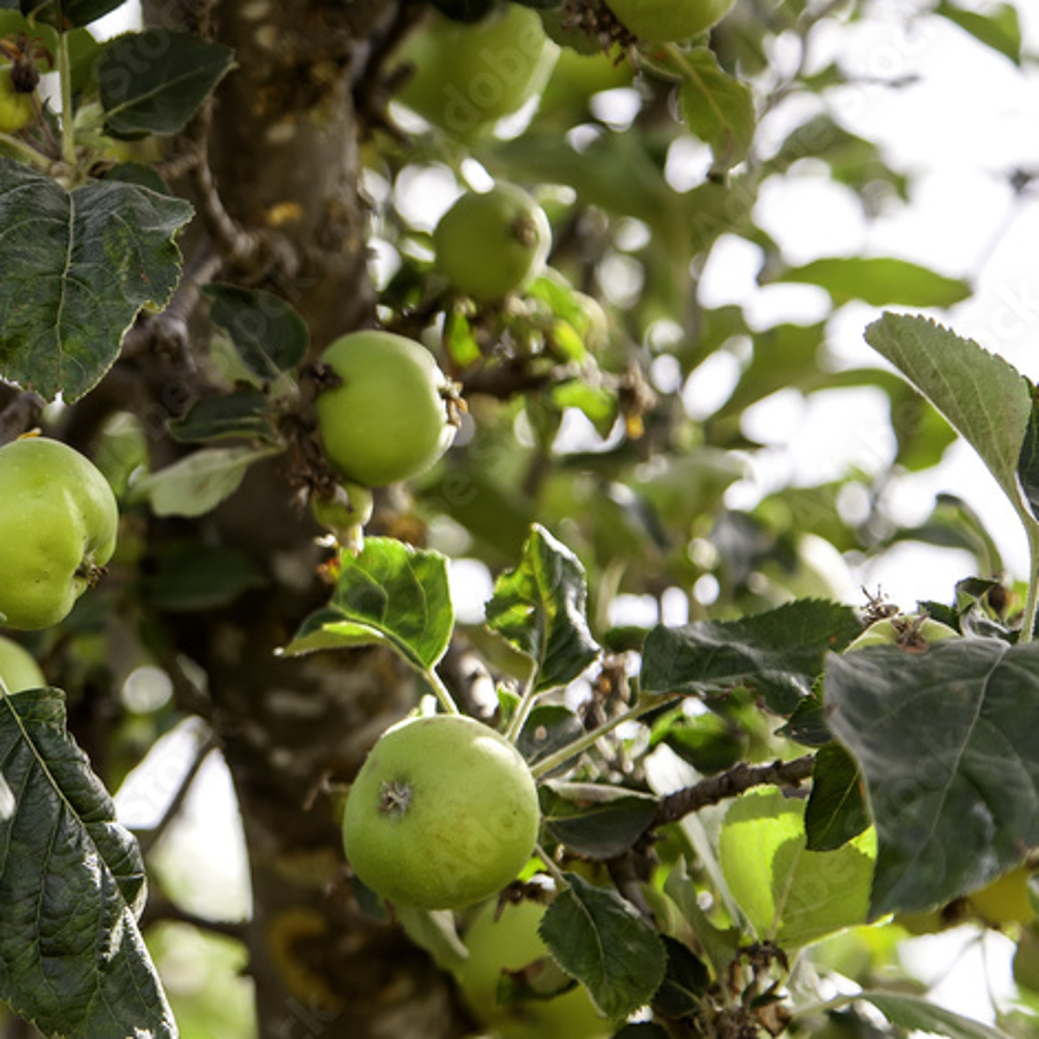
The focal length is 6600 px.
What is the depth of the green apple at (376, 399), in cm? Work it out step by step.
Edges: (381, 330), (381, 487)
Physical span ≈ 4.1 cm
Span in pixels = 487 − 330 = 157 px
Depth = focal length × physical span / span in pixels = 6600 × 4.1 / 157 = 172.4 cm
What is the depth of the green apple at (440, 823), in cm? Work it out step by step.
Edges: (344, 810), (540, 810)
Physical span ≈ 4.8 cm
Span in pixels = 540 − 344 = 196 px
Depth = focal length × physical span / span in pixels = 6600 × 4.8 / 196 = 161.6 cm
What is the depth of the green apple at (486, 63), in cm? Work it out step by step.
Edges: (393, 57), (558, 57)
Physical span ≈ 4.6 cm
Span in pixels = 558 − 393 = 165 px
Depth = focal length × physical span / span in pixels = 6600 × 4.6 / 165 = 184.0 cm
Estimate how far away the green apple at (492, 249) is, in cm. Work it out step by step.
Edges: (535, 199), (451, 284)
Physical span ≈ 3.2 cm
Span in pixels = √((535 − 451)² + (284 − 199)²) = 120 px
Depth = focal length × physical span / span in pixels = 6600 × 3.2 / 120 = 176.0 cm
